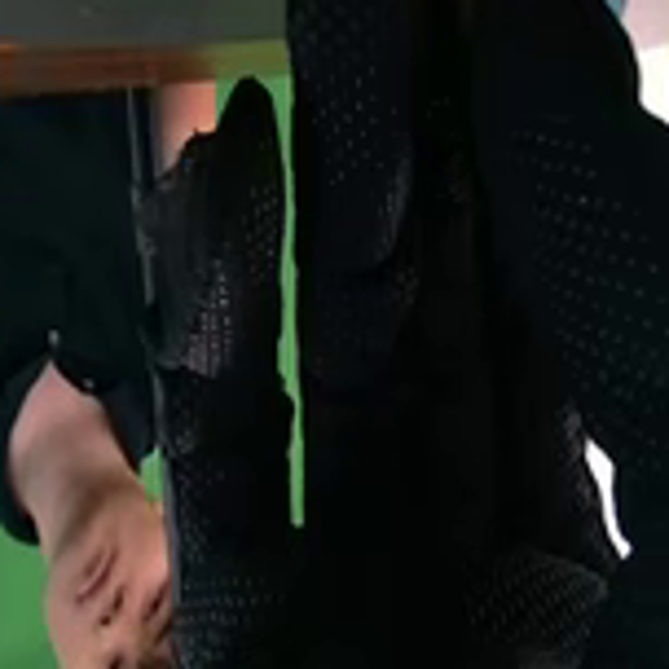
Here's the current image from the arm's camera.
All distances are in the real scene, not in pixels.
the spot at pixel (187, 55) / the spot at pixel (50, 371) distance = 51.9cm
the spot at pixel (85, 402) camera distance = 71.4cm
depth to the spot at pixel (90, 143) = 64.7cm
range offset the spot at pixel (19, 200) behind the spot at pixel (187, 55) = 35.8cm
the spot at pixel (2, 512) distance from lens = 71.8cm
camera-to-spot at pixel (112, 112) distance = 65.5cm
the spot at pixel (19, 200) distance from the spot at pixel (112, 112) = 11.6cm
camera-to-spot at pixel (50, 371) distance = 69.2cm
